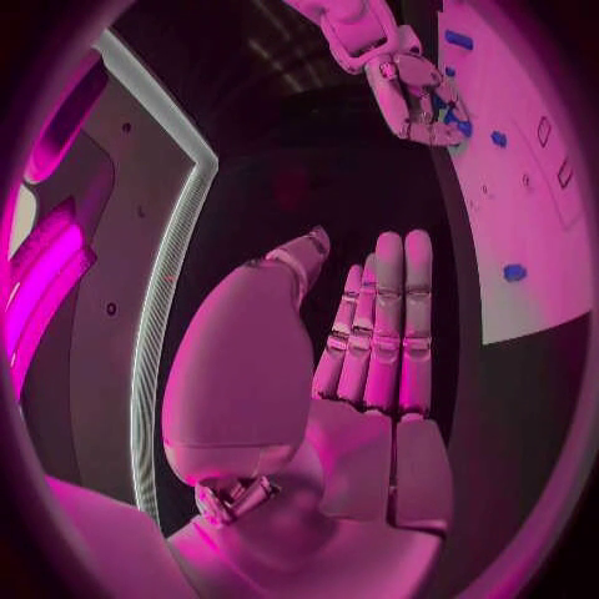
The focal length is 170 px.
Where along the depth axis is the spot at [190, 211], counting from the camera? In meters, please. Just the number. 1.269
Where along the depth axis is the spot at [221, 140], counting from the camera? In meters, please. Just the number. 1.267
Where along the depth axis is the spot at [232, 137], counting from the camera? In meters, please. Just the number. 1.260
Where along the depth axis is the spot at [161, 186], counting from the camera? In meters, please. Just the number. 1.028
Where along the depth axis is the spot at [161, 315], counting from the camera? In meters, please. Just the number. 1.105
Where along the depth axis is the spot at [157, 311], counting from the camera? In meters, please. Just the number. 1.085
